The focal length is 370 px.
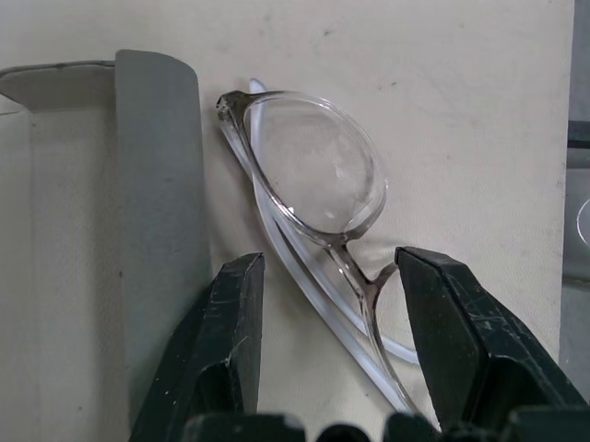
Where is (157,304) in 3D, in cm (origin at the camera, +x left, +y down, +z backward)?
(2.9, 1.8, -7.8)

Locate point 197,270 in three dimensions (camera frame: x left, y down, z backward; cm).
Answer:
(2.4, 1.2, -8.9)

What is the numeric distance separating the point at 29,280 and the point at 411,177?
129mm

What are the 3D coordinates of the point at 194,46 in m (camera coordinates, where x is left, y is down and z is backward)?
(0.036, -0.064, -0.130)

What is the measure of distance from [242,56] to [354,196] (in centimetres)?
6.5

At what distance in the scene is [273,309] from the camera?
116 mm

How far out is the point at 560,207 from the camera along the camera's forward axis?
128 millimetres

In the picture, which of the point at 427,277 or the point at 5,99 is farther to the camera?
the point at 5,99

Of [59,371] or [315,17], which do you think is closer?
[59,371]

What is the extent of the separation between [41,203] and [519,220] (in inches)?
6.35

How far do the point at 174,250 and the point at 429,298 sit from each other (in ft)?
0.20

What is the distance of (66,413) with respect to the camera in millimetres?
103

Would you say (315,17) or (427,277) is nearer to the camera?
(427,277)

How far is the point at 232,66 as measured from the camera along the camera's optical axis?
130 millimetres

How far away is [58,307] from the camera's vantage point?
4.28 inches

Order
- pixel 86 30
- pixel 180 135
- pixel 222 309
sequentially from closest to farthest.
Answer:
pixel 222 309 < pixel 180 135 < pixel 86 30

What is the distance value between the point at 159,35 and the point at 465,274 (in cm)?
12.6

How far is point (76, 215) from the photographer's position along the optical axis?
4.49 inches

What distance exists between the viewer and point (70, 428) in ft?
0.34

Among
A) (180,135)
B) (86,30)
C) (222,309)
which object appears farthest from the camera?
(86,30)

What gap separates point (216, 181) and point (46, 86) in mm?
58

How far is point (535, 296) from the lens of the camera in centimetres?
12.6

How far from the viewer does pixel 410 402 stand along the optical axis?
0.367 ft
